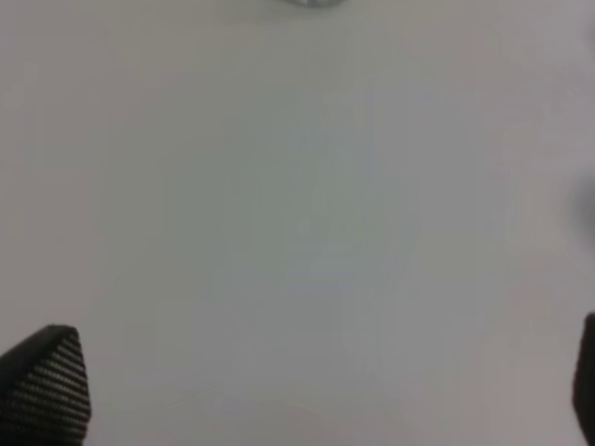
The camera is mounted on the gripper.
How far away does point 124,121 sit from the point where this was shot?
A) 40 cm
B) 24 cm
A
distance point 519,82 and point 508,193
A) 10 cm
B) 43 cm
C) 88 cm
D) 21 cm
A
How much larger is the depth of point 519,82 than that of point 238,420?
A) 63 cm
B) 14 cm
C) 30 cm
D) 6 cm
B
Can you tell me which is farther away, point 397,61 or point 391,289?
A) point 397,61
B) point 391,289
A
